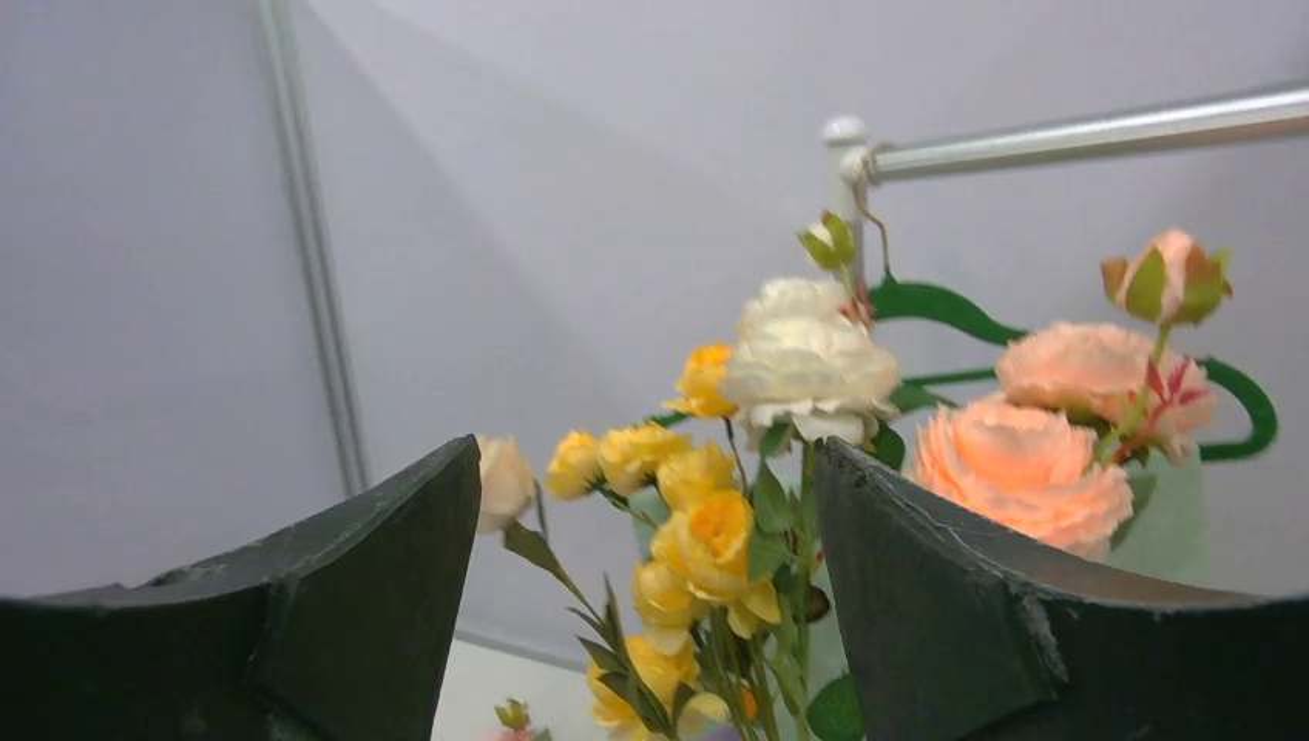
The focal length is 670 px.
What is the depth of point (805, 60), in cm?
59.0
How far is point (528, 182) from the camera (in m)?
0.744
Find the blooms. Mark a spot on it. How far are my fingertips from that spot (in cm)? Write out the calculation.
Where the fingertips would meet: at (644, 448), depth ≈ 15.0 cm
Blooms: at (803, 363), depth ≈ 26.6 cm
Forward = object depth - fingertip depth = 26.6 - 15.0 = 11.6 cm
Right of the fingertips ≈ 6.2 cm
Down from the fingertips ≈ -2.1 cm
Straight-line distance = √(forward² + right² + down²) = √(11.6² + 6.2² + (-2.1)²) = 13.3 cm
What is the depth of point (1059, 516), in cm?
21.1
